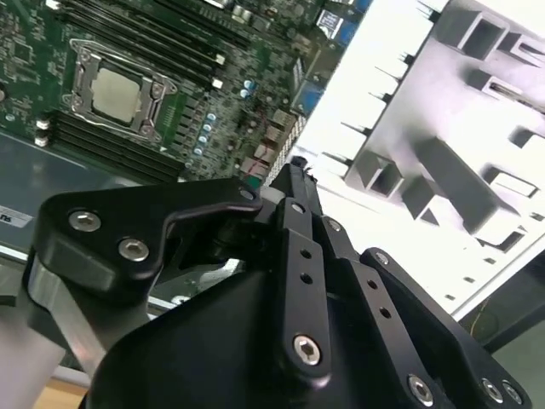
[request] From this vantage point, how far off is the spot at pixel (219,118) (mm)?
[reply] 341 millimetres
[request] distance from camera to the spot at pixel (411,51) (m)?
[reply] 0.318 metres
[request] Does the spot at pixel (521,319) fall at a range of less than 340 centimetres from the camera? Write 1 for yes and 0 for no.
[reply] 1
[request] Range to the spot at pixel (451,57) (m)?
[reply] 0.312 metres
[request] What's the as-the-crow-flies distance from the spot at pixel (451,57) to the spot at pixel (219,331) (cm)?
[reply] 34.4 centimetres
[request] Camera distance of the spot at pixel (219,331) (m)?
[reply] 0.067 metres
